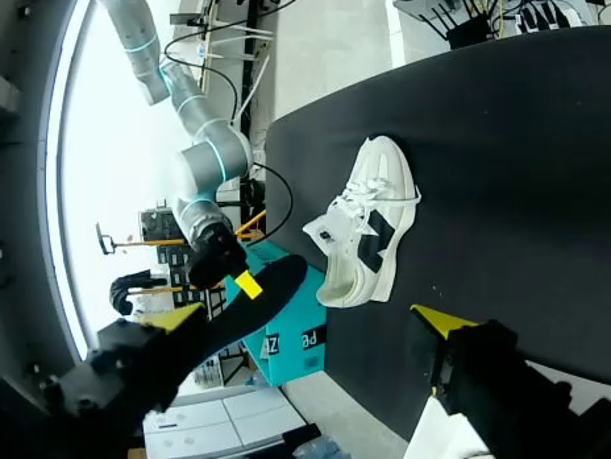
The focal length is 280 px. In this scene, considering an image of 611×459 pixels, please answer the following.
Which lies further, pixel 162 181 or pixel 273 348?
pixel 162 181

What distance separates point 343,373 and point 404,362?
0.757ft

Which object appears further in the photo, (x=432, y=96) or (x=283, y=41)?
(x=283, y=41)

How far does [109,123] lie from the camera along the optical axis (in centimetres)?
242.5

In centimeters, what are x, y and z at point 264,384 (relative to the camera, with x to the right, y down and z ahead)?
(-51.2, 194.6, 306.7)

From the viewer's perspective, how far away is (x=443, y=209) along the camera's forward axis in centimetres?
35.7

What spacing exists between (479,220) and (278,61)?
283.5 centimetres

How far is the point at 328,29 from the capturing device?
1.718 meters

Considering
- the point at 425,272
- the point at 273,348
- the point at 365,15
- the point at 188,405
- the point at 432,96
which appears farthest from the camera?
the point at 188,405

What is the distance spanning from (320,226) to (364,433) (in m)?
2.206

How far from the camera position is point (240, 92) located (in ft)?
10.391

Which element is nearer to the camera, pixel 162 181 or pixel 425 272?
pixel 425 272

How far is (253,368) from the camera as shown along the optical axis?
3.432 meters

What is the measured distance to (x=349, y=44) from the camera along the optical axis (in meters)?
1.550

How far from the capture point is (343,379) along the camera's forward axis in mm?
618

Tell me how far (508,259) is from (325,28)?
2163mm

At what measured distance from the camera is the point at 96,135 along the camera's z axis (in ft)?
7.782

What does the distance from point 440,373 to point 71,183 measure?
357.0cm

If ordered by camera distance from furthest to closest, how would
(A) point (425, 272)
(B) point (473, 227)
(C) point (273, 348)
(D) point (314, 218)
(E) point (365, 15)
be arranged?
(E) point (365, 15) → (D) point (314, 218) → (C) point (273, 348) → (A) point (425, 272) → (B) point (473, 227)

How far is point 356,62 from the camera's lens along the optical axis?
1529mm

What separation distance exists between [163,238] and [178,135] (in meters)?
1.206

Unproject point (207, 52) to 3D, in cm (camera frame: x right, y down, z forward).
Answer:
(-103.0, -183.4, 233.6)

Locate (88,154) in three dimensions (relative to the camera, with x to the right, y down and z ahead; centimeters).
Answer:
(-247.6, -80.4, 236.7)
